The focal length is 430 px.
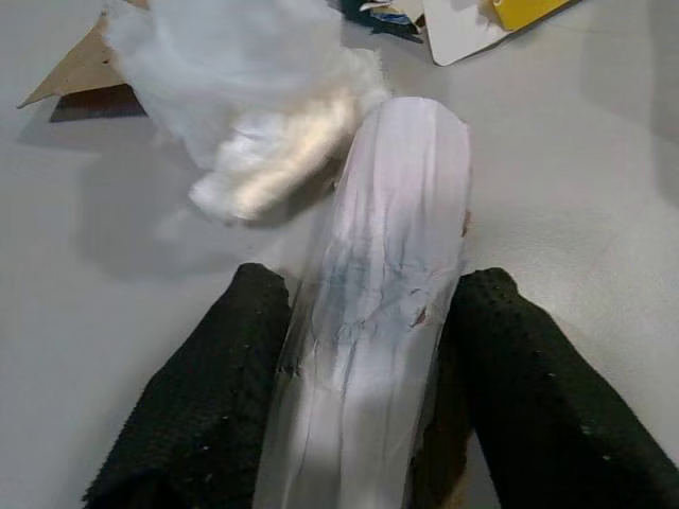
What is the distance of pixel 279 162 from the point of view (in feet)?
0.318

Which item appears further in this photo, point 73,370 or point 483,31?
point 483,31

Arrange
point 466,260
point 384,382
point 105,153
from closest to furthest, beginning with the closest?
point 384,382 → point 466,260 → point 105,153

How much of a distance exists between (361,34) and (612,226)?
10.1 cm

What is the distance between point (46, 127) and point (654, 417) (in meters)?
0.173

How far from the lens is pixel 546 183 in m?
0.116

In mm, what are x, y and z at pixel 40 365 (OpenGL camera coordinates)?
(-66, -25, -96)

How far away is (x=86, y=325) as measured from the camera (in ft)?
0.329

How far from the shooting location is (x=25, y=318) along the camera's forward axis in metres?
0.101

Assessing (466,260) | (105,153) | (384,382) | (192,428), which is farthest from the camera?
(105,153)

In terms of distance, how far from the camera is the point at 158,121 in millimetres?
105

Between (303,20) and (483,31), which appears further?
(483,31)

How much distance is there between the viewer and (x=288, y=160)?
3.82 inches

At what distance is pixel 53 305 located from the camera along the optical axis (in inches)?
4.05

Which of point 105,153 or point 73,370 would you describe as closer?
point 73,370

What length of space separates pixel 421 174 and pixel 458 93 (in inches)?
2.03

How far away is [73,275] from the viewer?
10.7 cm

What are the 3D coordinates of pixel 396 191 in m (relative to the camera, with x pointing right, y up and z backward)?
(0.013, 0.013, -0.097)

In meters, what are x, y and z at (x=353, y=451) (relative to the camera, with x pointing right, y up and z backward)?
(0.002, -0.034, -0.075)

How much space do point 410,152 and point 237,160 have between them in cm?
4.0

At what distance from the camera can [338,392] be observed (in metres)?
0.079

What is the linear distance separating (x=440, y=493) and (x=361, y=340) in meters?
0.030

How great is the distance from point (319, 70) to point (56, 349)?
8.5 centimetres
